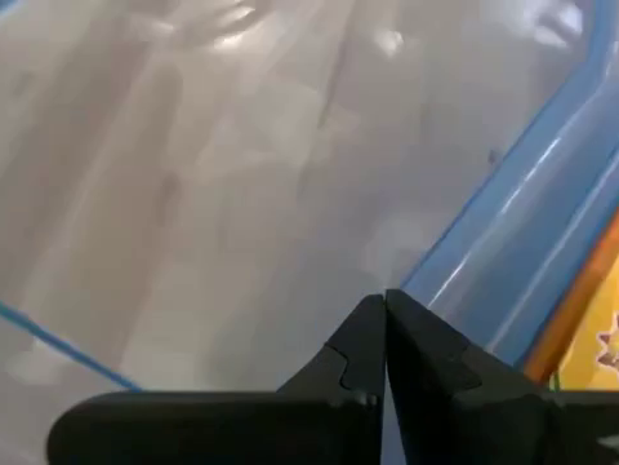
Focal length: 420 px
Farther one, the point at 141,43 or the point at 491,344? the point at 141,43
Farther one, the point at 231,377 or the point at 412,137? the point at 412,137
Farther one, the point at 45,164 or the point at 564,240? the point at 45,164
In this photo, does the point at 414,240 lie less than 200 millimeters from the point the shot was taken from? yes
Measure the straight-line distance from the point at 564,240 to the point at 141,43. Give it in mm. roughly 210 millimeters
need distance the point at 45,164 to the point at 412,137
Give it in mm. roughly 156 millimeters
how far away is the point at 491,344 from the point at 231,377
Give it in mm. roughly 91 millimeters
